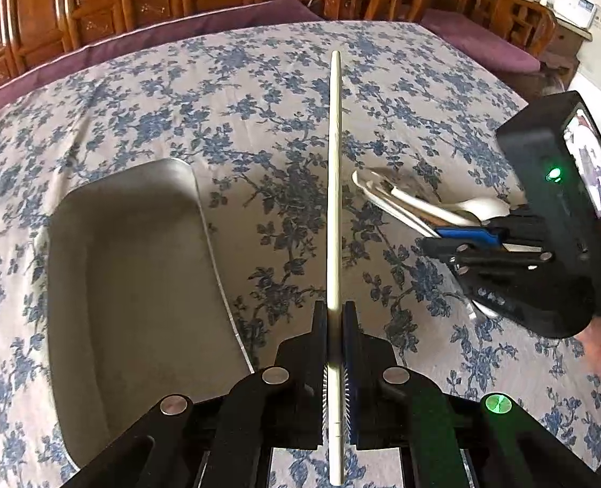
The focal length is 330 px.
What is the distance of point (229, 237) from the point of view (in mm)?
260

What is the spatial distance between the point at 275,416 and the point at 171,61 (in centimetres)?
54.0

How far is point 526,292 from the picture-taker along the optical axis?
13.2 centimetres

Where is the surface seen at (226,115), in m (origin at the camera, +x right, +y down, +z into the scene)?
(-0.089, -0.148, 0.354)

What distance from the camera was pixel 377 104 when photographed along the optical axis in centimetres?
37.8

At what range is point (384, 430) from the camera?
2.63 inches

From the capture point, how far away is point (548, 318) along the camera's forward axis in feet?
0.393

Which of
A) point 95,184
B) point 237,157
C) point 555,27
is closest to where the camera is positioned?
point 95,184

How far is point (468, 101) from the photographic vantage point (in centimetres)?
40.7

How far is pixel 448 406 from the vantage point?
0.066 m

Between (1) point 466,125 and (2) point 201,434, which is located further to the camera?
(1) point 466,125

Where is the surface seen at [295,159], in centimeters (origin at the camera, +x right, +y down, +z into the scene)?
(-0.6, -8.2, 31.3)

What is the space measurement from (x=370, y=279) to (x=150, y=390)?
17.8 centimetres

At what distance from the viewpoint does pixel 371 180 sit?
28.1 cm

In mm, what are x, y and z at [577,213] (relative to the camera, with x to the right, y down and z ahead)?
(114, -12, 100)

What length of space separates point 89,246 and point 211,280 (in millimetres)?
118

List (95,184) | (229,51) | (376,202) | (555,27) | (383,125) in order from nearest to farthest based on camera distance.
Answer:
(95,184)
(376,202)
(383,125)
(229,51)
(555,27)

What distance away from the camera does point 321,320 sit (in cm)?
10.9

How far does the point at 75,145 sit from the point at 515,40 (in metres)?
1.517

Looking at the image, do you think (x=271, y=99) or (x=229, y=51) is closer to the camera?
(x=271, y=99)

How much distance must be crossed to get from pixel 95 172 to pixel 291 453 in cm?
32.0

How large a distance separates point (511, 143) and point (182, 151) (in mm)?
300

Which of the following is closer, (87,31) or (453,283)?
(453,283)
